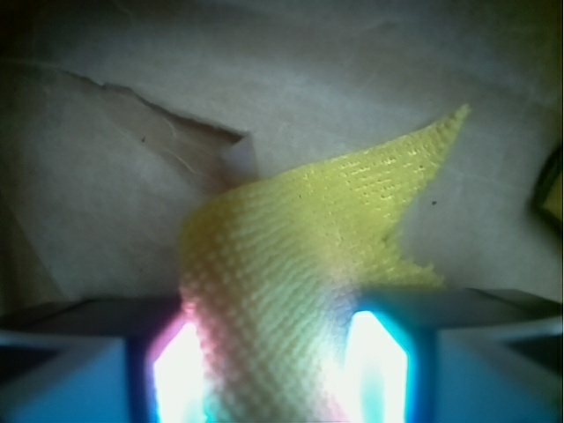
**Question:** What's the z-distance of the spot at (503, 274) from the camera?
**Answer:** 7.0 centimeters

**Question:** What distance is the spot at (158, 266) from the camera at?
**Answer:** 6.9 centimeters

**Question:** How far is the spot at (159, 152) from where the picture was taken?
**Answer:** 6.7 centimeters

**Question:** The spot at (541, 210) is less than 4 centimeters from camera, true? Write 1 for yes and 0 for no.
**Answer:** 0

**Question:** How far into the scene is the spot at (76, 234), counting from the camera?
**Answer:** 6.7 centimeters

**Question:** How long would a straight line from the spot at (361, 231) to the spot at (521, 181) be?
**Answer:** 4.5 centimeters

